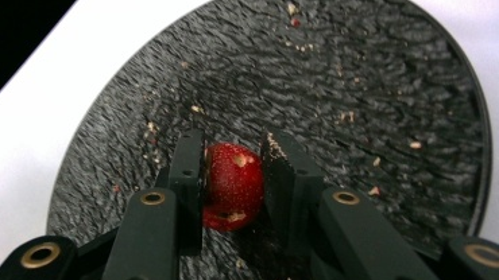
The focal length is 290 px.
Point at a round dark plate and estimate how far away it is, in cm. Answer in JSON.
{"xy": [310, 57], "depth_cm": 14.0}
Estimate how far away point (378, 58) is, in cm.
11.6
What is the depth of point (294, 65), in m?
0.144
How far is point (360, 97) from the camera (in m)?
0.115
